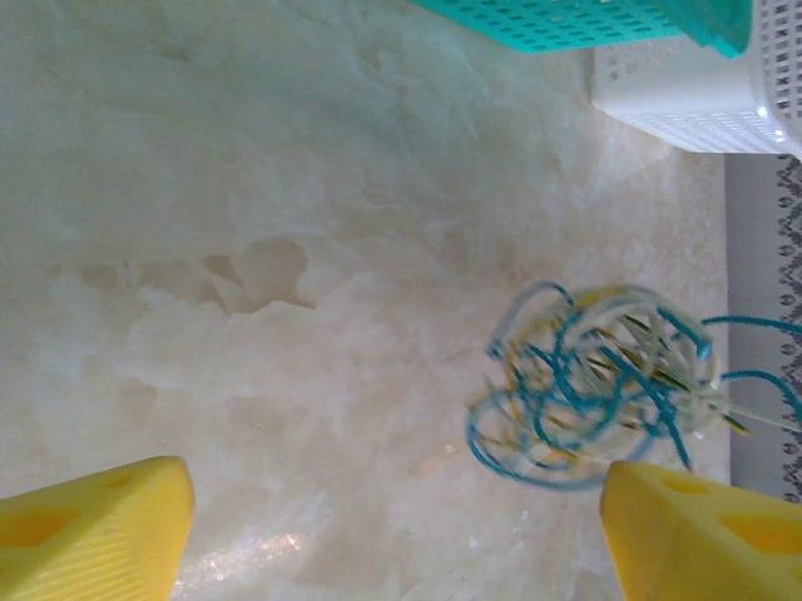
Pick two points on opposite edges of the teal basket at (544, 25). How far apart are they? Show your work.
Physical size ~ 13.1 cm
Edge pixels: (470, 28), (749, 28)
Size in the image = 749 - 470 = 279 px
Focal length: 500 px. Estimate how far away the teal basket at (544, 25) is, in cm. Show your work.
Depth = focal length * physical size / size in the image = 500 * 13.1 / 279 = 23.5 cm
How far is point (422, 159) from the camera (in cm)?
23.4
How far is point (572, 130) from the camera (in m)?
0.330
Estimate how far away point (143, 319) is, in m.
0.151
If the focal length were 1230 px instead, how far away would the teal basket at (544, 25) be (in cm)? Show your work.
Depth = focal length * physical size / size in the image = 1230 * 13.1 / 279 = 57.8 cm
